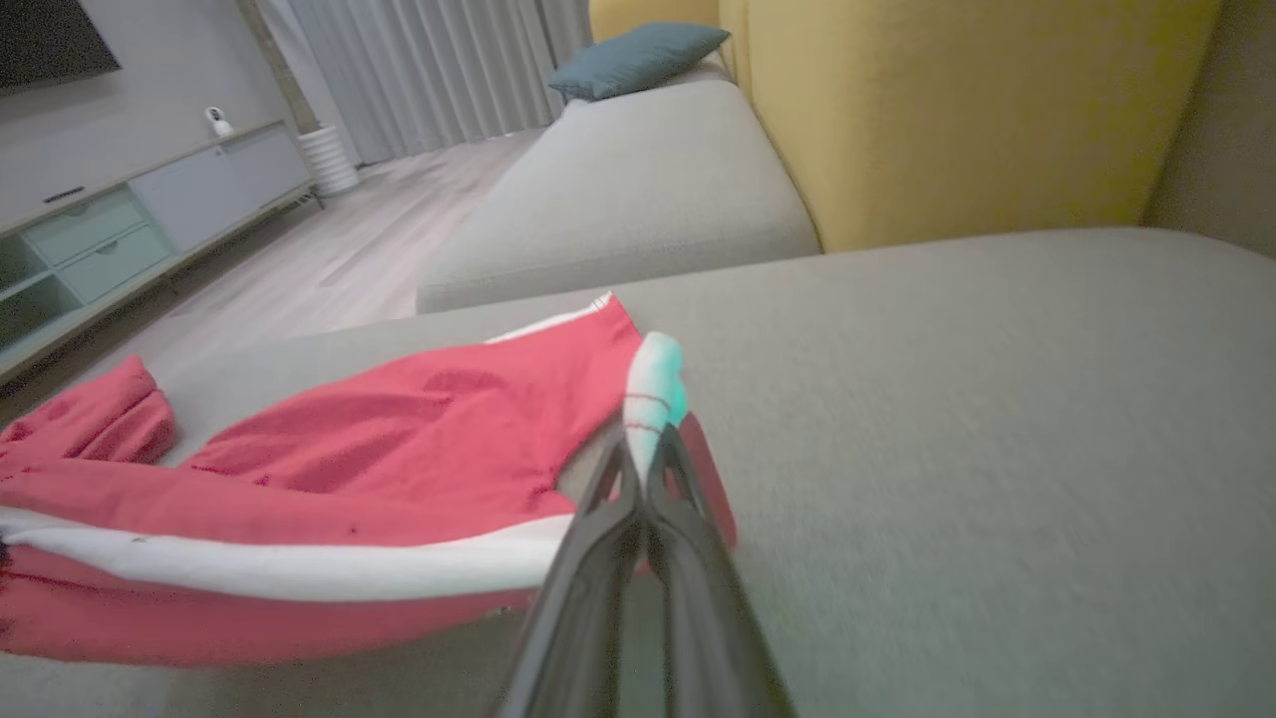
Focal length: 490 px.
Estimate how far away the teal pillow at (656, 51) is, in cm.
154.0
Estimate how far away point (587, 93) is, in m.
1.520
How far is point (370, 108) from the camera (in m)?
3.510
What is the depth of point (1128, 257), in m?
0.347
